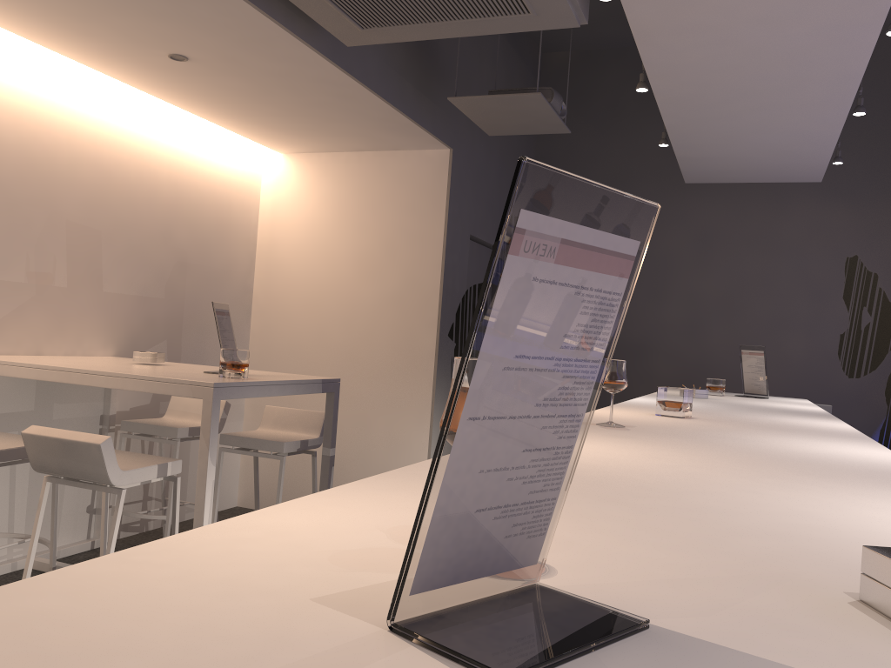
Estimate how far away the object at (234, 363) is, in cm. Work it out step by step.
Edges: (219, 364), (249, 364)
Physical span ≈ 12.9 cm
Apparent span = 249 − 219 = 30 px
Focal length ≈ 770 px
Distance = focal length × physical span / apparent span = 770 × 12.9 / 30 = 331.1 cm
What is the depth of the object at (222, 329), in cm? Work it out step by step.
Edges: (219, 303), (229, 349)
Physical span ≈ 22.1 cm
Apparent span = √((229 − 219)² + (349 − 303)²) = 47 px
Distance = focal length × physical span / apparent span = 770 × 22.1 / 47 = 362.1 cm
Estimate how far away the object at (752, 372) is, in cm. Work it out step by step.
Edges: (755, 346), (754, 397)
Physical span ≈ 32.9 cm
Apparent span = √((755 − 754)² + (397 − 346)²) = 51 px
Distance = focal length × physical span / apparent span = 770 × 32.9 / 51 = 496.7 cm
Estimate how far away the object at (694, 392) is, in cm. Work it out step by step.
Edges: (681, 390), (708, 393)
Physical span ≈ 15.5 cm
Apparent span = √((708 − 681)² + (393 − 390)²) = 27 px
Distance = focal length × physical span / apparent span = 770 × 15.5 / 27 = 442.0 cm
